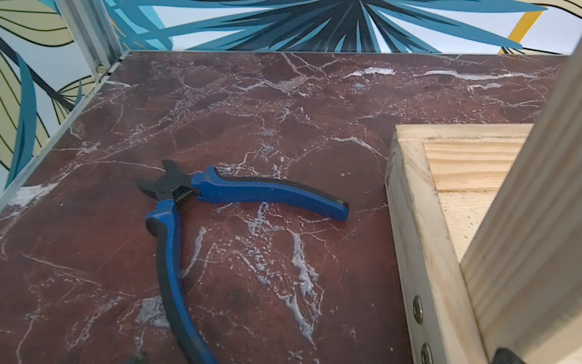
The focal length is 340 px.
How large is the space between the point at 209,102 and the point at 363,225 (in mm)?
198

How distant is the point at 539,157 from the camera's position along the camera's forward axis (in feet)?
0.317

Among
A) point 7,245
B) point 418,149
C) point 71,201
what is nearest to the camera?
point 418,149

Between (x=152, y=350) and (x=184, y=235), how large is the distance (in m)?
0.069

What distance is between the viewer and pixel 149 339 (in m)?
0.195

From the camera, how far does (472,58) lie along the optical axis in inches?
14.31

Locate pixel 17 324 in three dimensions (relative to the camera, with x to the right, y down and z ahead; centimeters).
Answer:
(-15.4, 7.5, 20.8)

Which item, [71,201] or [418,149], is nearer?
[418,149]

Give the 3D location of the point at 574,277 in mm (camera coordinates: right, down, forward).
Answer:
(74, 23, 82)

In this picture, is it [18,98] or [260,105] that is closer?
[260,105]

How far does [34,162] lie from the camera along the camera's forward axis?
0.975 feet

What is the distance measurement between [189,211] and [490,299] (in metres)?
0.196

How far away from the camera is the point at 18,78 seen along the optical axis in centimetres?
35.4

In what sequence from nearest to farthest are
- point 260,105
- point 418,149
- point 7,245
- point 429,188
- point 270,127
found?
point 429,188 → point 418,149 → point 7,245 → point 270,127 → point 260,105

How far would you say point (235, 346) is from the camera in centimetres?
18.8

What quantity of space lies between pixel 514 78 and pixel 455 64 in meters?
0.062

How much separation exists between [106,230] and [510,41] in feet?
1.549

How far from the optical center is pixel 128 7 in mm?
420

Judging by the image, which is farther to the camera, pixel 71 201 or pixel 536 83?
pixel 536 83

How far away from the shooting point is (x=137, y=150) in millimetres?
298

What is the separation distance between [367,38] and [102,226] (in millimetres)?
344

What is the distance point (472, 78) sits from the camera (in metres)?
0.341

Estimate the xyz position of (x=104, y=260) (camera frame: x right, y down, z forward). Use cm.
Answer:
(-11.8, 4.7, 23.0)
